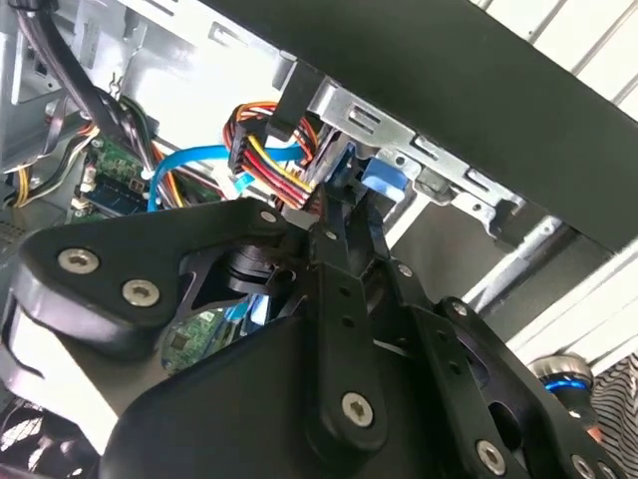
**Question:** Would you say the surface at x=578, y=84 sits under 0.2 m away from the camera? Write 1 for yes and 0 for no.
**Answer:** 1

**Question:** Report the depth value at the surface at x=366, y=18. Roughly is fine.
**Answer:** 0.11 m

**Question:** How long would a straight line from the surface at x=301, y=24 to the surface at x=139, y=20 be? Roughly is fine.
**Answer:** 0.16 m

